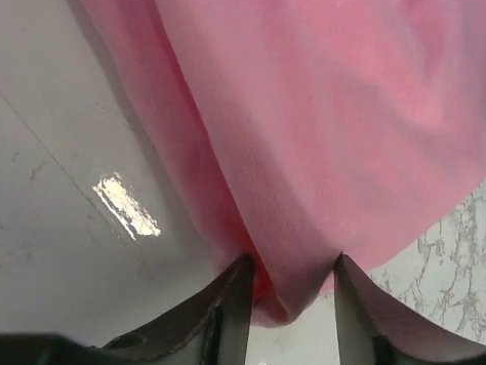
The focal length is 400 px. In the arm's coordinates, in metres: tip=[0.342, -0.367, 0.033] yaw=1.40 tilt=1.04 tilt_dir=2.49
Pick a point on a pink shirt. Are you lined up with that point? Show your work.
Pink shirt: at (353, 103)
Spot straight below the gripper: (291, 266)
Error right in the picture ≈ 0.032 m
Error up in the picture ≈ 0.065 m
Picture right, in the arm's axes = (cos(yaw), sin(yaw)) = (cos(1.40), sin(1.40)) = (0.170, 0.985)
Picture up, in the arm's axes = (-sin(yaw), cos(yaw)) = (-0.985, 0.170)
Move = error right × picture right + error up × picture up = 0.032 × (0.170, 0.985) + 0.065 × (-0.985, 0.170) = (-0.059, 0.043) m
Goal = tip + move = (0.342, -0.367) + (-0.059, 0.043) = (0.283, -0.324) m
Distance to move = √((-0.059)² + 0.043²) = 0.073 m
Lined up (within 0.02 m)? 0.073 ≥ 0.02, so no
